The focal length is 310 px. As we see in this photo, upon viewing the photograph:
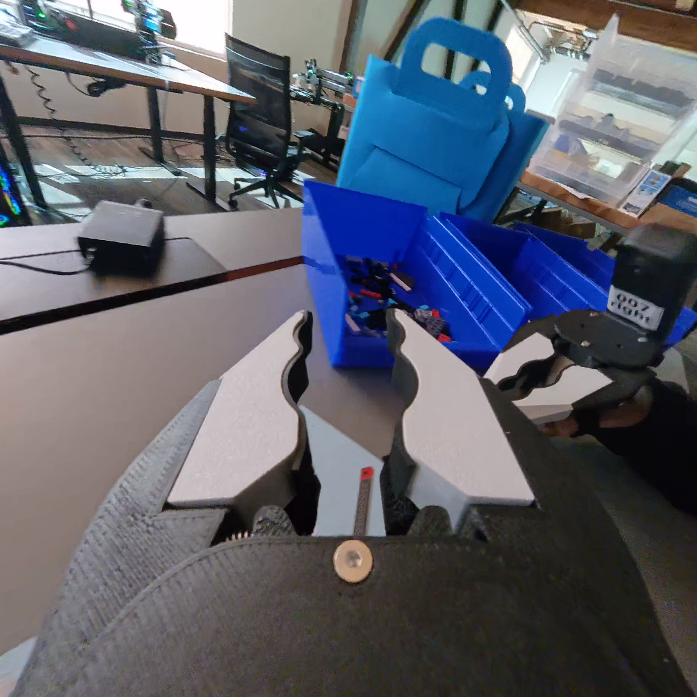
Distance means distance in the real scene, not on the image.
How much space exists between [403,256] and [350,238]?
0.107 m

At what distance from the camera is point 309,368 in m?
0.331

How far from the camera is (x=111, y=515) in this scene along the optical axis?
6.1cm

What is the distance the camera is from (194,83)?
5.718 ft

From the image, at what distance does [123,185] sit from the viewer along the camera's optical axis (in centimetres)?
229.2

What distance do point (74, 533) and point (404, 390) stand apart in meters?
0.215

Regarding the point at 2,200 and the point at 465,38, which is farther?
the point at 2,200

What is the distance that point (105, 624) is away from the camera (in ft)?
0.155

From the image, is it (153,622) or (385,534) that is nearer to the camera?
(153,622)

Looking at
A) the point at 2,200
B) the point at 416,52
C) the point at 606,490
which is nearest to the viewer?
the point at 606,490

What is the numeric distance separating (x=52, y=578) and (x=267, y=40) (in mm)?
4904

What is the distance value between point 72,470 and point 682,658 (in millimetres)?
446

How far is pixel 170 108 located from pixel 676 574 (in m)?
4.510

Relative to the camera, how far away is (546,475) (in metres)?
0.067

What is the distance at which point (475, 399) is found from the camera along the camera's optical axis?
86mm

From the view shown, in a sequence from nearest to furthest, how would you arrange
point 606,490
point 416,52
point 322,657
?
point 322,657
point 606,490
point 416,52

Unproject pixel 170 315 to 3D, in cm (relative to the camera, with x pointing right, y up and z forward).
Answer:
(-18.5, 3.5, 33.0)

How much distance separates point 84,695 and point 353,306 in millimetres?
397

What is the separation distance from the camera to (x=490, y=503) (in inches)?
2.45

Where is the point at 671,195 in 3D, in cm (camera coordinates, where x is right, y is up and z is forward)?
(122.0, 57.9, 117.0)

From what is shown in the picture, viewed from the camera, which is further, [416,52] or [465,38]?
[416,52]

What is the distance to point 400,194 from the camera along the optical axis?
1.968 ft

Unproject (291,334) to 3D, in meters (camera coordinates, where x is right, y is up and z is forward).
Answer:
(-0.021, 0.005, 0.115)
